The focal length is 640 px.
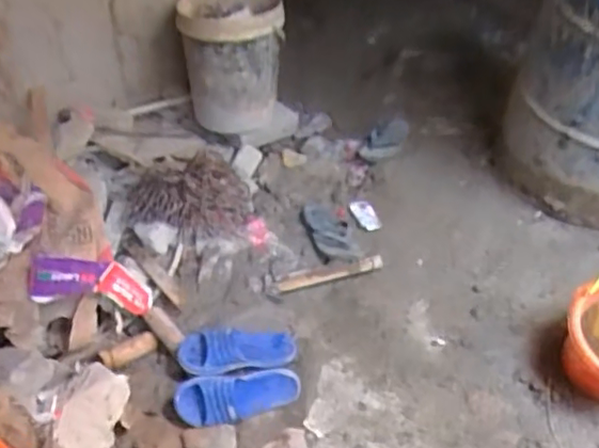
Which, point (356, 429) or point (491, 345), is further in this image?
point (491, 345)

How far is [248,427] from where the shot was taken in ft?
4.585

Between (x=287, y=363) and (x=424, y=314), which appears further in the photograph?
(x=424, y=314)

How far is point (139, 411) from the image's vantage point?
1.410 metres

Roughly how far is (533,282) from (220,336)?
848mm

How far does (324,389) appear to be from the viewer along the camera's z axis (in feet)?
4.859

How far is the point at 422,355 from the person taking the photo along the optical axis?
61.09 inches

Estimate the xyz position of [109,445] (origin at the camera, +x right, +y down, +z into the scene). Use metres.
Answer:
(-0.402, 0.469, 1.315)

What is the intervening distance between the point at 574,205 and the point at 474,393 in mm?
636

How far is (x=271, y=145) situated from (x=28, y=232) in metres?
0.811

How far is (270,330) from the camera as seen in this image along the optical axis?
61.67 inches

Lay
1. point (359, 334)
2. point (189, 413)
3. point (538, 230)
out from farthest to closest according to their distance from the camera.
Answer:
point (538, 230) → point (359, 334) → point (189, 413)

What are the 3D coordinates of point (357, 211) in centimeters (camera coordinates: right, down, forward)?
(16.1, -3.4, 183.0)

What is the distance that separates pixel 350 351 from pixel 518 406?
39.7 centimetres

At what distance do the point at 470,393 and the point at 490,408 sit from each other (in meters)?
0.054

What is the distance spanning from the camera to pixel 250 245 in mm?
1750

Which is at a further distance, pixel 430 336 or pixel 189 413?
pixel 430 336

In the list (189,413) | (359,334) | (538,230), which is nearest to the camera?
(189,413)

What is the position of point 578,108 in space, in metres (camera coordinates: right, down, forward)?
(0.672, -0.278, 1.614)

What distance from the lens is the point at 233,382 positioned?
54.47 inches

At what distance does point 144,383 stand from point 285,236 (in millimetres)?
557

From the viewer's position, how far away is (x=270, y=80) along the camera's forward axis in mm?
1839

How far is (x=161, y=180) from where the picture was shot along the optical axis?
5.555 ft
